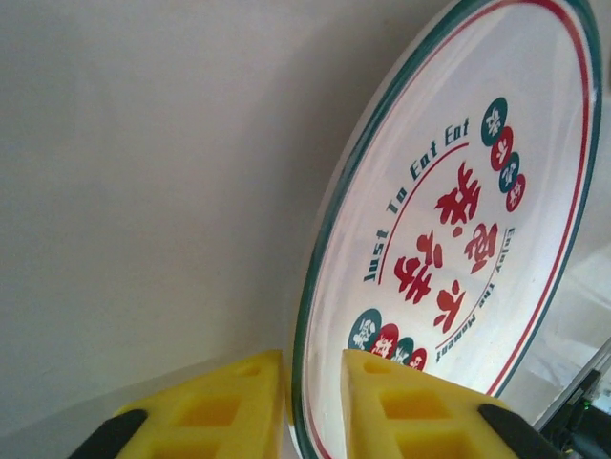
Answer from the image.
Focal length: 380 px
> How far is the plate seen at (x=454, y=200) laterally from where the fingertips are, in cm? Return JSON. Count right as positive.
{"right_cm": 5.0}
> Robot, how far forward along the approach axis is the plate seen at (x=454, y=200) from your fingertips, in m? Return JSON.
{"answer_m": 0.053}
